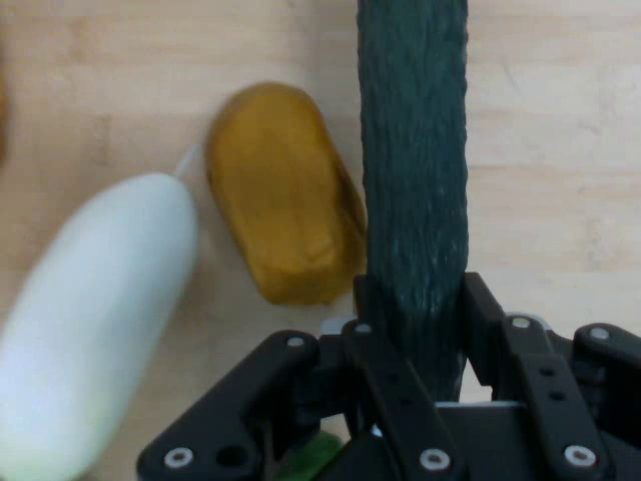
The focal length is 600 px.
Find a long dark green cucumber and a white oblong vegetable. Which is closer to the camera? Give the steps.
Long dark green cucumber: at (415, 179), depth ~ 17.9 cm
White oblong vegetable: at (96, 316), depth ~ 22.3 cm
Compare the depths: 17.9 < 22.3
Closer to the camera: long dark green cucumber
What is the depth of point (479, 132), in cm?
28.2
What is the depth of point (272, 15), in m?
0.288
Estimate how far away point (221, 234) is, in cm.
27.6
